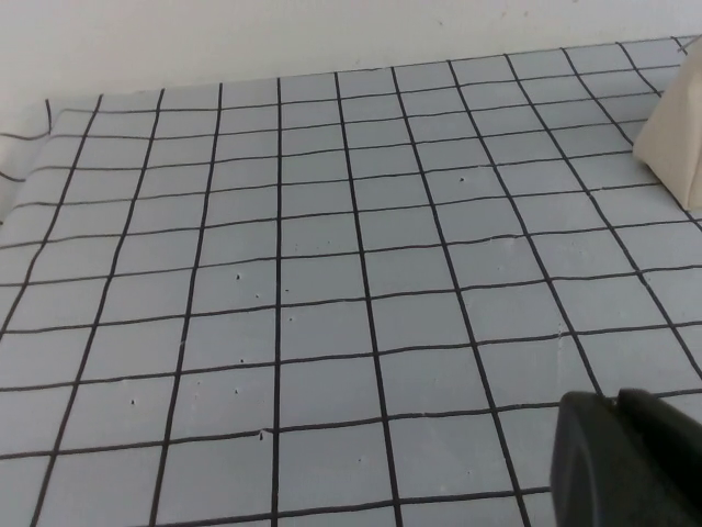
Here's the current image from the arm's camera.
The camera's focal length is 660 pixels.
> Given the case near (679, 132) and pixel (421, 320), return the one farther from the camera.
the case near (679, 132)
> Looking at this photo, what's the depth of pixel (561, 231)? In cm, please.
around 40.7cm
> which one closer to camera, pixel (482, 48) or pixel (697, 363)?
pixel (697, 363)
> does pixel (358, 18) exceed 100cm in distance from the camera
nope
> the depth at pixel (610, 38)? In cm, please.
around 60.8cm
